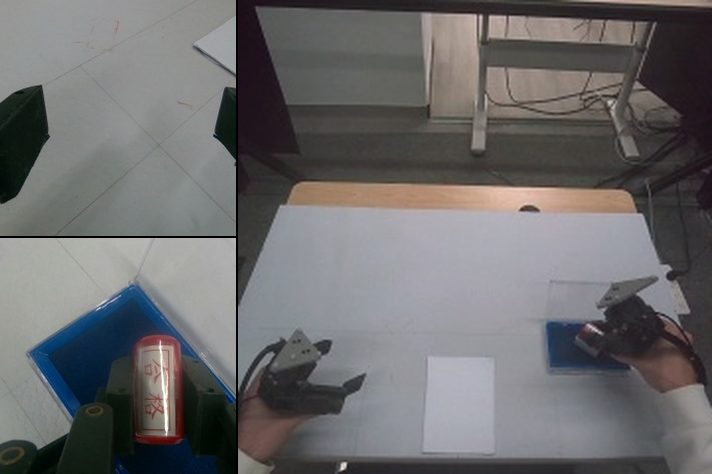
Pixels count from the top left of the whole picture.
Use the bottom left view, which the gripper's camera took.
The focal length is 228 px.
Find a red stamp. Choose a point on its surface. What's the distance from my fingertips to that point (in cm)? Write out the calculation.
Where the fingertips would meet: at (153, 375), depth ≈ 11.2 cm
Red stamp: at (157, 388), depth ≈ 8.8 cm
Ahead = object depth - fingertip depth = 8.8 - 11.2 = -2.4 cm
Right of the fingertips ≈ 0.0 cm
Down from the fingertips ≈ 0.4 cm
Straight-line distance = √(ahead² + right² + down²) = √((-2.4)² + 0.0² + 0.4²) = 2.4 cm
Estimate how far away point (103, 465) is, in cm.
5.1
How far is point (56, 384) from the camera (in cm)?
13.4
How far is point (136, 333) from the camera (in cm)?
14.6
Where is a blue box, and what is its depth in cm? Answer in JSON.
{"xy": [87, 349], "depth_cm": 14.1}
